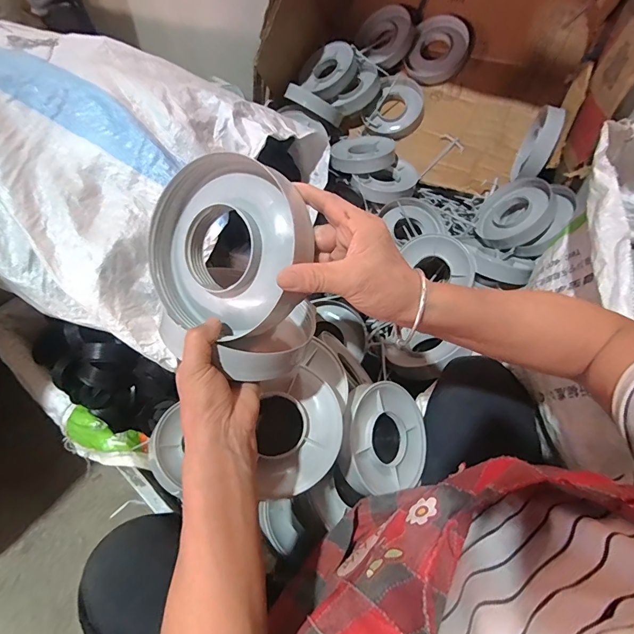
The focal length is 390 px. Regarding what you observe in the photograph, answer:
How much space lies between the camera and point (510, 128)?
3.105ft

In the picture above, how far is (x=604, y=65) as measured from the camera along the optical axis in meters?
0.72

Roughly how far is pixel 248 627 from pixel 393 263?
29.1cm

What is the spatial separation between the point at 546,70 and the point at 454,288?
947 mm

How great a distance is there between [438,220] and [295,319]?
1.897ft

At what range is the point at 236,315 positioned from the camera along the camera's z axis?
14.22 inches

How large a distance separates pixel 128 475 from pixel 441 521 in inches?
20.37

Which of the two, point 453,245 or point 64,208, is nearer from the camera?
point 64,208

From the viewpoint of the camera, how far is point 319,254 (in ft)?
1.12

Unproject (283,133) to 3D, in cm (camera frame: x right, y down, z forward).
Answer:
(-6.4, -35.5, 76.0)

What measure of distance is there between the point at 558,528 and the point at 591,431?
285 mm

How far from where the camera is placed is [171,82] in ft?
2.35

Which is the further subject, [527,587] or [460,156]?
[460,156]

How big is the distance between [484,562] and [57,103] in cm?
80.0

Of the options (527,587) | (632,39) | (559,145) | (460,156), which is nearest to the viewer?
(527,587)

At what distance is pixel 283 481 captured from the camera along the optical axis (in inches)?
16.51

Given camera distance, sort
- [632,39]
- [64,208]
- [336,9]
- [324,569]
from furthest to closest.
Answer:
[336,9] → [632,39] → [64,208] → [324,569]

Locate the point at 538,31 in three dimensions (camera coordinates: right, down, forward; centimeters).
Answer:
(52.7, -67.8, 93.5)

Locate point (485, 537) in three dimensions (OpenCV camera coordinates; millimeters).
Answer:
(116, 152, 273)

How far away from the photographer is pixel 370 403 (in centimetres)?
55.1

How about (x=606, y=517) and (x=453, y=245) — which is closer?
(x=606, y=517)

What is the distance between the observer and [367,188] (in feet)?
2.96

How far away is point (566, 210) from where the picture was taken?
79.8cm
